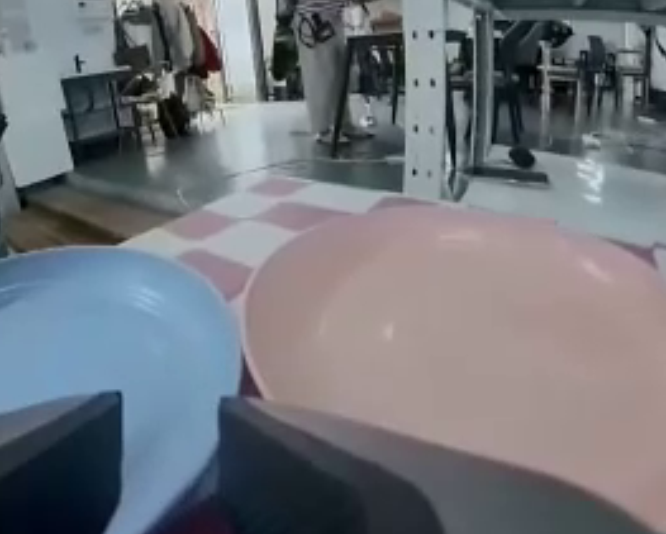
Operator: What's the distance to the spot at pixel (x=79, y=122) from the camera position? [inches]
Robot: 104 inches
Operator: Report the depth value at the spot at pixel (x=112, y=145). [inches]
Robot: 117 inches
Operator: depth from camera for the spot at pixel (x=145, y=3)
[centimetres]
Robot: 293 centimetres
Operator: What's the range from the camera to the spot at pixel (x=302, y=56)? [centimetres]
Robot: 237 centimetres
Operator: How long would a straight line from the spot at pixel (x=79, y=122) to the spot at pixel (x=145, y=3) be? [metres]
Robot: 1.49 metres
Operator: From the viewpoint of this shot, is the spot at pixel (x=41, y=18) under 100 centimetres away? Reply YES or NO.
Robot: NO
